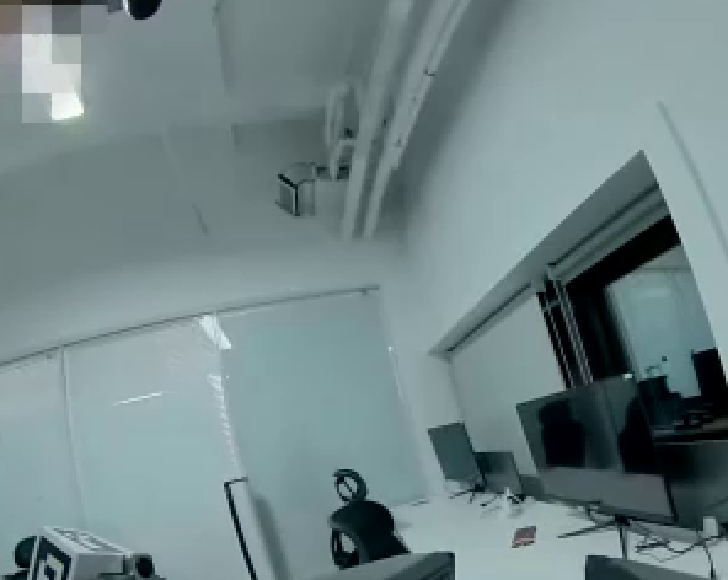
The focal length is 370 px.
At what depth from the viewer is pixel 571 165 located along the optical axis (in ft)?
3.633

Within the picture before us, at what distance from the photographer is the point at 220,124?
3.118m

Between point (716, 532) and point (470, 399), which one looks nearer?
point (716, 532)

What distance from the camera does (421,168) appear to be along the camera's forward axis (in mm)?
2578

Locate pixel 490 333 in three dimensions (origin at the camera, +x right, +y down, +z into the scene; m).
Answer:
(0.712, 0.233, 2.056)

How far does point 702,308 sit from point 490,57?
1.450 metres

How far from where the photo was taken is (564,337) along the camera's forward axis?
1.449 m

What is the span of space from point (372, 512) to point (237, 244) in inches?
96.64

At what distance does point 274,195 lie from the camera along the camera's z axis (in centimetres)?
321.7

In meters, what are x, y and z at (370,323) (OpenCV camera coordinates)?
(0.040, 0.241, 2.843)

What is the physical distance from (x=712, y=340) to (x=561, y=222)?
0.645 meters

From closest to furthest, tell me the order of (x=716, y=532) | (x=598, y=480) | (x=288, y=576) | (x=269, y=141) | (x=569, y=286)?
1. (x=716, y=532)
2. (x=598, y=480)
3. (x=569, y=286)
4. (x=288, y=576)
5. (x=269, y=141)

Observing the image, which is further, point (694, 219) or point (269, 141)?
point (269, 141)

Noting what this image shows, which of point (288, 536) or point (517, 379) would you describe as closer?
point (517, 379)

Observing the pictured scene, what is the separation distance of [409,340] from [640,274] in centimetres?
188.8

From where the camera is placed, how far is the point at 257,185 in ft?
10.658

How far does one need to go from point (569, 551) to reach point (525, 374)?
3.444 feet

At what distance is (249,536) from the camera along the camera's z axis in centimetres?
214.1

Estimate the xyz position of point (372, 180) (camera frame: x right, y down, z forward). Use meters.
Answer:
(0.040, -0.776, 2.779)

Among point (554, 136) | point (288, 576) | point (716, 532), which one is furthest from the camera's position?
point (288, 576)

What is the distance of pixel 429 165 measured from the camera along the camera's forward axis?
2.444 m

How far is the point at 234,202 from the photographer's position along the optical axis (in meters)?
3.191

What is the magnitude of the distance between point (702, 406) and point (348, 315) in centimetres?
237.9
